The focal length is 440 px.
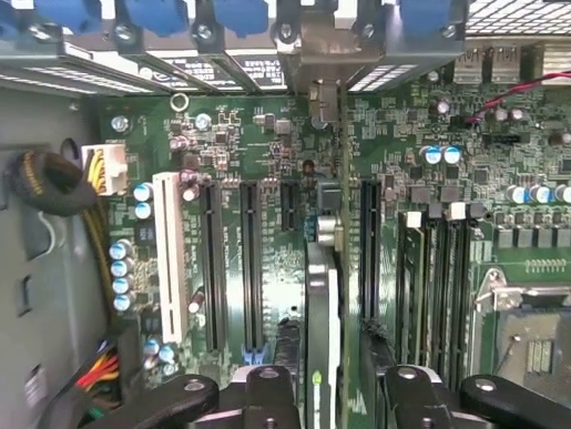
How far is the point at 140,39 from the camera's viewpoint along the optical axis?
0.363 feet

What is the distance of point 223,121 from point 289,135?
3.4 centimetres

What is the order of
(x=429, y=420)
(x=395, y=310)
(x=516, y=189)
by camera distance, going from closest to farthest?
1. (x=429, y=420)
2. (x=516, y=189)
3. (x=395, y=310)

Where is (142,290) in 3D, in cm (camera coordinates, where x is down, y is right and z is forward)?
(4.0, -7.5, 23.6)

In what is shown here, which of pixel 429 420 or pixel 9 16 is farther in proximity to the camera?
pixel 9 16

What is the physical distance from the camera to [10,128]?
16.7cm

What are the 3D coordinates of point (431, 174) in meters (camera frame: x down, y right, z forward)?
(-0.021, 0.075, 0.220)

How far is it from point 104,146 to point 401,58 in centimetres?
14.6

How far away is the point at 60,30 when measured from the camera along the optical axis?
10.9 centimetres

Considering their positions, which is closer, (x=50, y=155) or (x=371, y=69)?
(x=371, y=69)

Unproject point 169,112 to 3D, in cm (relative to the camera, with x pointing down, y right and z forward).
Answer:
(-5.1, -5.8, 21.9)

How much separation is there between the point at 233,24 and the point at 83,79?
0.268ft

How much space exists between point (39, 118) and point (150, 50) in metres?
0.098

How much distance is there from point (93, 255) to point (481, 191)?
0.666 feet

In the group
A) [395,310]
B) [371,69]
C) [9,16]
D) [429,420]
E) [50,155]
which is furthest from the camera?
[395,310]

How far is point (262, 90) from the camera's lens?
207 mm

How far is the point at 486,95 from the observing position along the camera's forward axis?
0.693 ft

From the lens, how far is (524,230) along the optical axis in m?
0.218

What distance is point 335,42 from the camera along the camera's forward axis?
10.9cm

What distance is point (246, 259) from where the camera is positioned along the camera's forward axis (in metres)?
0.229

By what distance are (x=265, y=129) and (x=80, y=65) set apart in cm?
10.3

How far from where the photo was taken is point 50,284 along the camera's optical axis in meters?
0.194

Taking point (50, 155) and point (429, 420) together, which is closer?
point (429, 420)
